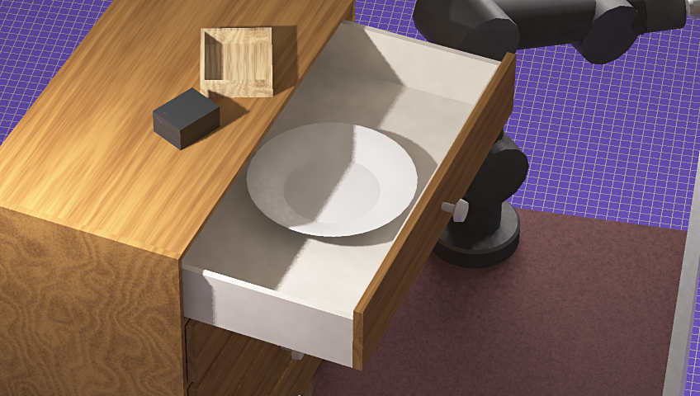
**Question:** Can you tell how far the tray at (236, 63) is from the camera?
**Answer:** It's 3.43 meters away.

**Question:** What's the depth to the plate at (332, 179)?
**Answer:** It's 3.43 meters away.

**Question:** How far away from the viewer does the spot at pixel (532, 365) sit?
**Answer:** About 3.80 meters from the camera.

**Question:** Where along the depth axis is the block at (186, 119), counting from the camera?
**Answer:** Looks like 3.31 meters.

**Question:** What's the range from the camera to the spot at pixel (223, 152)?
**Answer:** Looks like 3.32 meters.

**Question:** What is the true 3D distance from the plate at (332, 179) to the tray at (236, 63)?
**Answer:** Straight line: 0.18 meters.

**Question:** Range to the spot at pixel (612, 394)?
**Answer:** It's roughly 3.77 meters from the lens.

